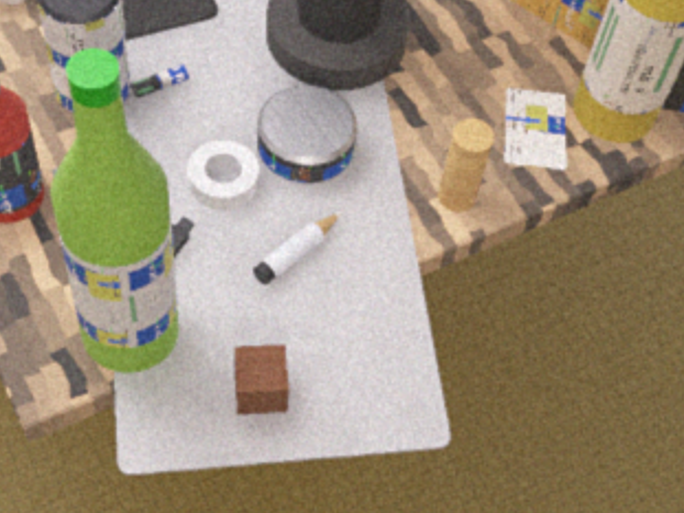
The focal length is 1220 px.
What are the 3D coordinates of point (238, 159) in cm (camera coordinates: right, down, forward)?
(-8.7, -8.1, 103.1)

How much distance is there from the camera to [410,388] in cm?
94.6

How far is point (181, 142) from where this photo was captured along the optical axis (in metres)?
1.060

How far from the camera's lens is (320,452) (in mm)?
910

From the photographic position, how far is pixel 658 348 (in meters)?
1.700

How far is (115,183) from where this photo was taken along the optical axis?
29.90 inches

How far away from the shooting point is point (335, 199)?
104.0cm

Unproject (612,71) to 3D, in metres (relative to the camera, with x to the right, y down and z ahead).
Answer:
(0.228, -0.155, 1.040)

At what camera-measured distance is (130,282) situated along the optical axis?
2.718 feet

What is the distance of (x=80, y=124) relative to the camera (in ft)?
2.387

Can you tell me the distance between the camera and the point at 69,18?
3.171ft
